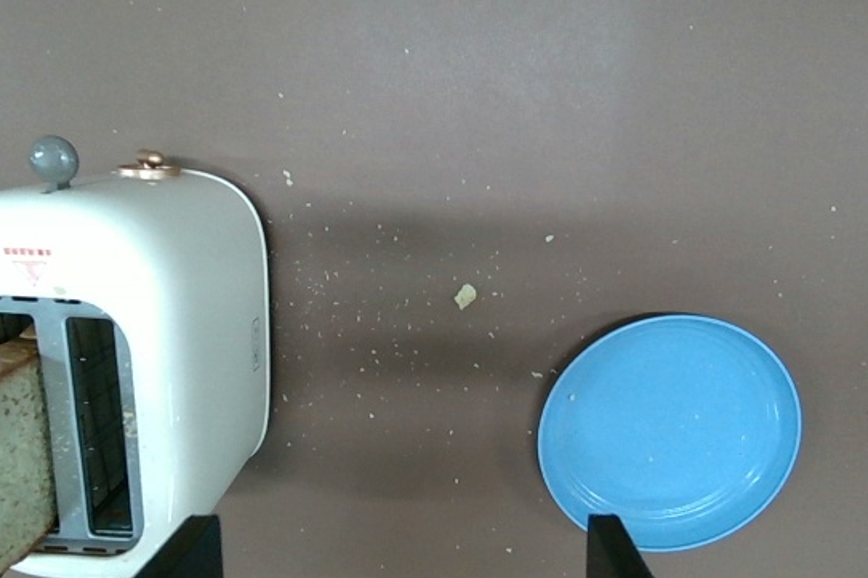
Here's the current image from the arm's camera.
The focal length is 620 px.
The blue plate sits 19.1 in from the camera.
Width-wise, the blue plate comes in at 7.8 in.
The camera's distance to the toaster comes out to 12.0 in.
